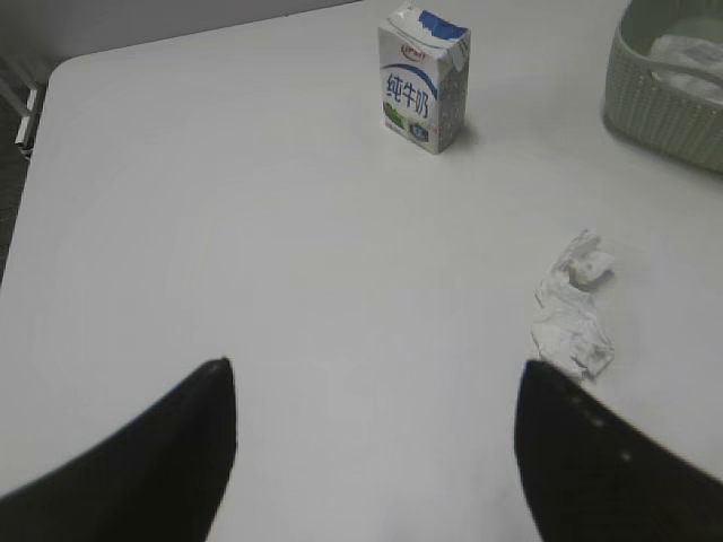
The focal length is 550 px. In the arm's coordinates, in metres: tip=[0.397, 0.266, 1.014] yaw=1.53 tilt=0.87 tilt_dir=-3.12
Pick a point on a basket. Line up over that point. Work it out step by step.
Basket: at (673, 121)
Where the gripper would land: (394, 510)
Gap right in the image: about 0.209 m
Gap up in the image: about 0.258 m
Image right, in the arm's axes = (cos(yaw), sin(yaw)) = (cos(1.53), sin(1.53)) = (0.041, 0.999)
Image up, in the arm's axes = (-sin(yaw), cos(yaw)) = (-0.999, 0.041)
Move = gap right * image right + gap up * image up = 0.209 * (0.041, 0.999) + 0.258 * (-0.999, 0.041) = (-0.249, 0.219) m
New position = tip + move = (0.397, 0.266) + (-0.249, 0.219) = (0.148, 0.485) m
Length of the move = sqrt((-0.249)^2 + 0.219^2) = 0.332 m
Lined up to begin with (within 0.02 m)? 0.332 >= 0.02, so no
